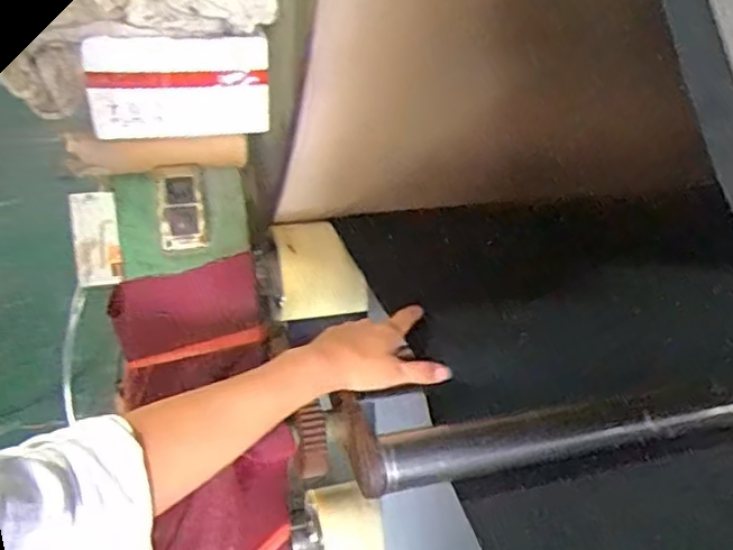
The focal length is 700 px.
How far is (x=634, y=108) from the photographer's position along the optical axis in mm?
862

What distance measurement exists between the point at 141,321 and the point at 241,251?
0.114 metres

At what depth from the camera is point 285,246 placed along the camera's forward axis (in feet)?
2.986

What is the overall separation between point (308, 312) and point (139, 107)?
38.7cm

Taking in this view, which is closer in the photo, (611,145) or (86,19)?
(86,19)

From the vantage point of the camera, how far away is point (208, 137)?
0.629m

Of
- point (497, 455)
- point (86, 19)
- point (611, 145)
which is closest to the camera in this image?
point (86, 19)

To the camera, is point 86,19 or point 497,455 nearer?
point 86,19

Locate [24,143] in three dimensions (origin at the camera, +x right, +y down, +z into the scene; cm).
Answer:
(-30.4, -11.7, 62.3)

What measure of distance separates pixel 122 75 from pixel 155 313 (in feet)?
0.707

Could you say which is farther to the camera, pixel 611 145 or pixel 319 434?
pixel 611 145

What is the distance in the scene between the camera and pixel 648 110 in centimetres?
86.6

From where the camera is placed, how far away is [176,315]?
667 millimetres

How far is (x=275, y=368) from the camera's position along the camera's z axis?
578 millimetres

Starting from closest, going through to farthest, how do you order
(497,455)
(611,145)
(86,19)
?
1. (86,19)
2. (497,455)
3. (611,145)

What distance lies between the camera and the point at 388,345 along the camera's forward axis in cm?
63.1

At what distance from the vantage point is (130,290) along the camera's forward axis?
65.0 centimetres

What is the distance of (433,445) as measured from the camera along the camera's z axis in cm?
60.2

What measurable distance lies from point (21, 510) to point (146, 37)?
14.81 inches

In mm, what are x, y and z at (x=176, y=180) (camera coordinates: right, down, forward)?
(-171, -85, 632)

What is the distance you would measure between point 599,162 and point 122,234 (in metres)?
0.607

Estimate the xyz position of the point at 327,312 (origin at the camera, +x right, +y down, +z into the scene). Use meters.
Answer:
(-0.051, 0.049, 0.913)

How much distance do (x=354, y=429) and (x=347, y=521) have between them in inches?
15.76
